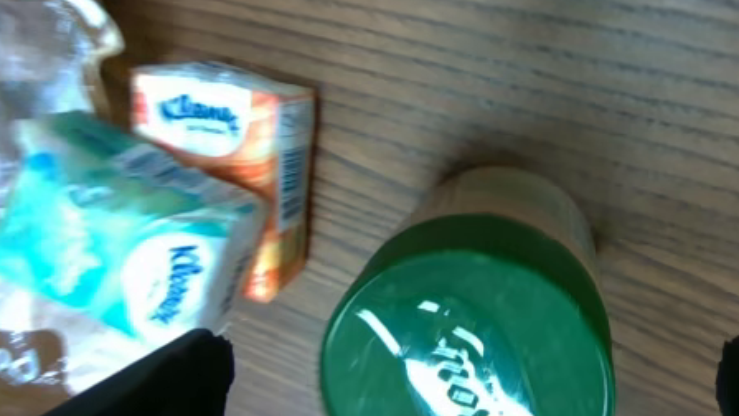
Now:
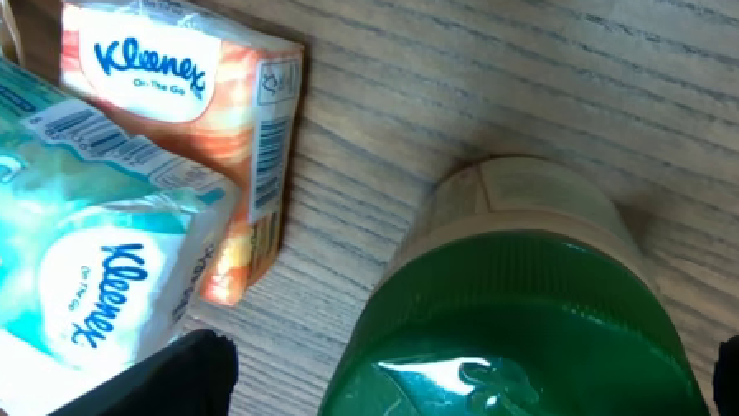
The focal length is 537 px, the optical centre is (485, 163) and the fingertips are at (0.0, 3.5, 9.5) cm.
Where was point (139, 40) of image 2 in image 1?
[190, 95]
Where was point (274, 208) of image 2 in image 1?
[299, 222]
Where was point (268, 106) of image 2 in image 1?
[287, 138]
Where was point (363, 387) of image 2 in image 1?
[350, 327]
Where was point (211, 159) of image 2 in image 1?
[247, 182]
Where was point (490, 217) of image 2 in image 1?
[450, 205]
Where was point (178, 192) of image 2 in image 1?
[222, 205]
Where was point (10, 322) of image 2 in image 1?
[106, 313]
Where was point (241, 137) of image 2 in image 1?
[268, 164]
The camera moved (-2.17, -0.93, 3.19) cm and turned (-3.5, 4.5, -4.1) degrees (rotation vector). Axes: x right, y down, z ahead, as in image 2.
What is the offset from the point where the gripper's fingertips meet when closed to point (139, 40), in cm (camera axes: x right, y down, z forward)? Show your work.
In image 1: (190, 95)
Lens distortion: small
With the camera's turn undone = (190, 95) rotated by (3.5, -4.5, 4.1) degrees = (136, 33)
Shift in y = 33 − 40 = -7 px, too small to triangulate
Depth by eye ≈ 13.2 cm
Right of the camera = (x − centre x) × depth / focal length = (139 − 485) × 13.2 / 537 = -8.5 cm
Down from the camera = (y − centre y) × depth / focal length = (40 − 163) × 13.2 / 537 = -3.0 cm
Offset = (right, down, depth) − fingertips = (-8.5, -3.0, 13.2) − (0.0, 3.5, 9.5) = (-8.5, -6.5, 3.7) cm
Between the fingers? no
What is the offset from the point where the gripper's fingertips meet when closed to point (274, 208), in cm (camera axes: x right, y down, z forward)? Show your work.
In image 1: (299, 222)
Lens distortion: small
With the camera's turn undone = (299, 222) rotated by (3.5, -4.5, 4.1) degrees = (249, 175)
Shift in y = 175 − 208 = -33 px
Pixels from centre = 175 − 163 = 12 px
Depth = (focal length × move down − pixels from centre × move ahead) / shift = (537 × (-0.93) − 12 × 3.19) / (-33) = (-499.41 − 38.28) / (-33) = -537.69 / (-33) = 16.3 cm
Right of the camera = (x − centre x) × depth / focal length = (274 − 485) × 16.3 / 537 = -6.4 cm
Down from the camera = (y − centre y) × depth / focal length = (208 − 163) × 16.3 / 537 = 1.4 cm
Offset = (right, down, depth) − fingertips = (-6.4, 1.4, 16.3) − (0.0, 3.5, 9.5) = (-6.4, -2.1, 6.8) cm
Between the fingers? no
